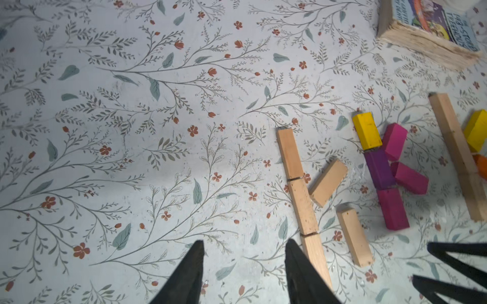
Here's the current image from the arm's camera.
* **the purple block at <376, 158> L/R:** right
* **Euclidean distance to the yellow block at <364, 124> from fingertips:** 31 cm
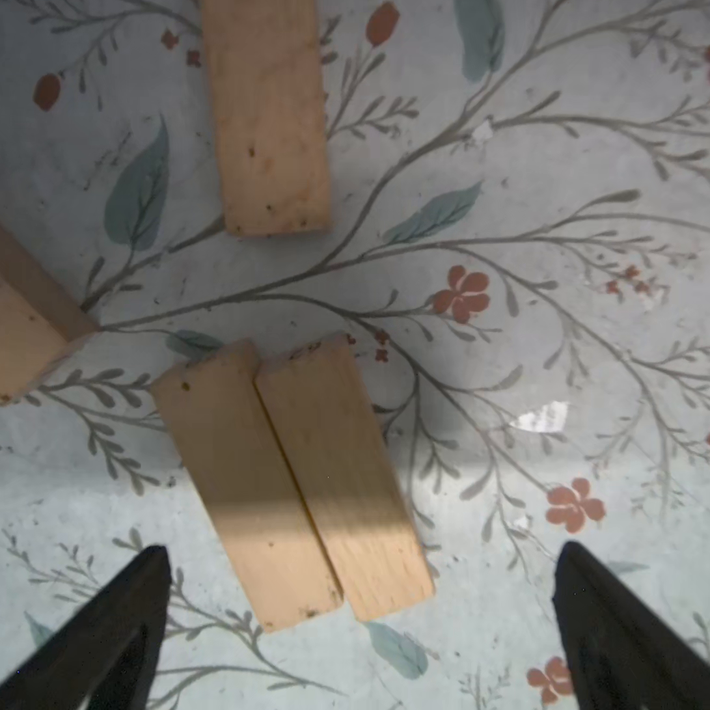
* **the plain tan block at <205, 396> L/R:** left
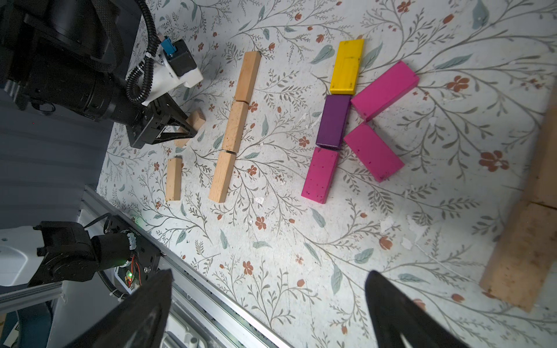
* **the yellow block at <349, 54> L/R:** right
